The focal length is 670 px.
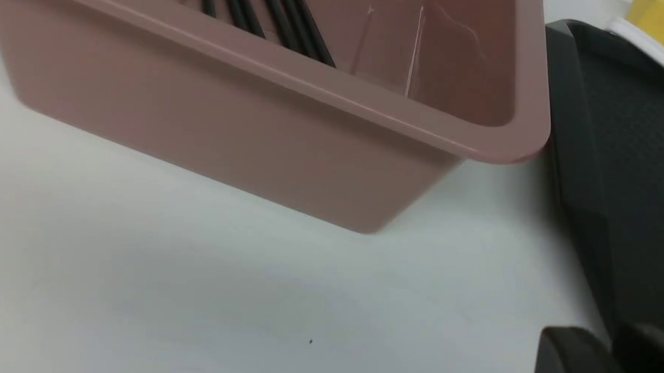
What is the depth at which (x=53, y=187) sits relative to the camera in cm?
24.2

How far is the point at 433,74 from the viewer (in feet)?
1.122

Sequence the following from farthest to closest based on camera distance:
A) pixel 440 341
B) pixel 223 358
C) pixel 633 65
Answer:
pixel 633 65
pixel 440 341
pixel 223 358

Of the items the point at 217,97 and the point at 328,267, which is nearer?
the point at 217,97

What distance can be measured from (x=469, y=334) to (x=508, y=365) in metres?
0.019

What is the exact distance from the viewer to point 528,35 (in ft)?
0.852

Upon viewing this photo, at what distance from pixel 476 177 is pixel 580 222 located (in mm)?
56

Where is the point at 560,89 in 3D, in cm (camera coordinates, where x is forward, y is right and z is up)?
(36.5, 12.4, 5.2)

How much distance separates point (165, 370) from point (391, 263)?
104mm

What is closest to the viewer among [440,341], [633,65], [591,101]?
[440,341]

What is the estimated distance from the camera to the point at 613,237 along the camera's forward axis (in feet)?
1.098

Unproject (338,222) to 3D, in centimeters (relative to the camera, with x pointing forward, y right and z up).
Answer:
(27.7, 0.3, -1.5)

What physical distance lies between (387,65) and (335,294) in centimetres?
16.6

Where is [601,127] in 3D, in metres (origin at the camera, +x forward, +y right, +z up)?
(0.407, 0.163, 0.036)

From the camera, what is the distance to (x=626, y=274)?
318 mm

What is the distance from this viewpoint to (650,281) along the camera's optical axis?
12.65 inches

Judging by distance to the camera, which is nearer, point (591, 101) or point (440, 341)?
point (440, 341)

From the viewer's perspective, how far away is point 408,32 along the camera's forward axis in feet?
1.346

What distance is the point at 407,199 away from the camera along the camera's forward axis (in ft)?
0.816

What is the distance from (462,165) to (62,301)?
0.202 metres

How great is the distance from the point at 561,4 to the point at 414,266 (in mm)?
338

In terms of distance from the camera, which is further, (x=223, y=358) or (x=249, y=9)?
(x=249, y=9)

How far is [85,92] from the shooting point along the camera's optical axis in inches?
9.62
